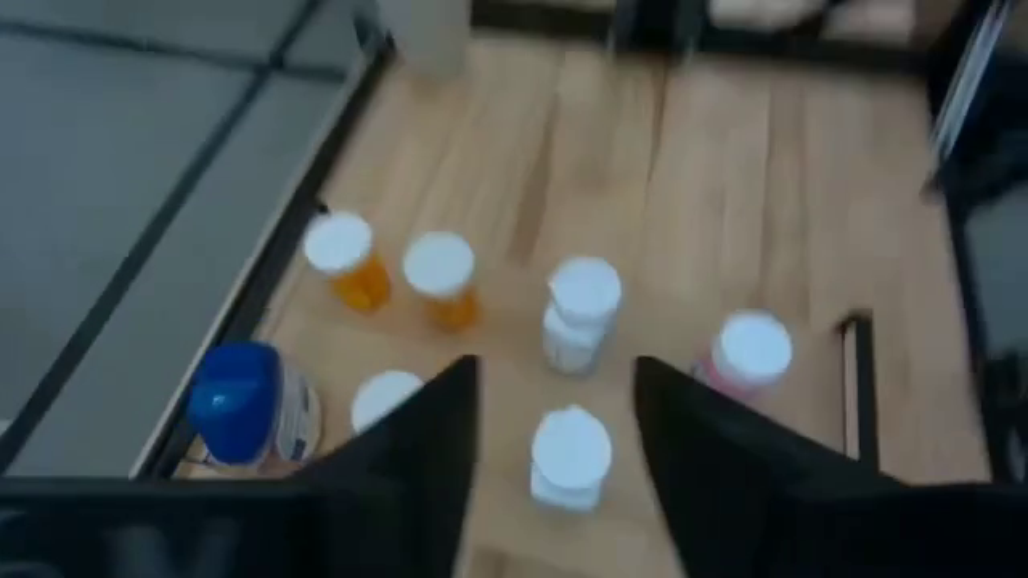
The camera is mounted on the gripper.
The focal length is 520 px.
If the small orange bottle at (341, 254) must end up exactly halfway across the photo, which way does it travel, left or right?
right
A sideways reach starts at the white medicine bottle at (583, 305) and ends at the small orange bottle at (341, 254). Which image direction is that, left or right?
left
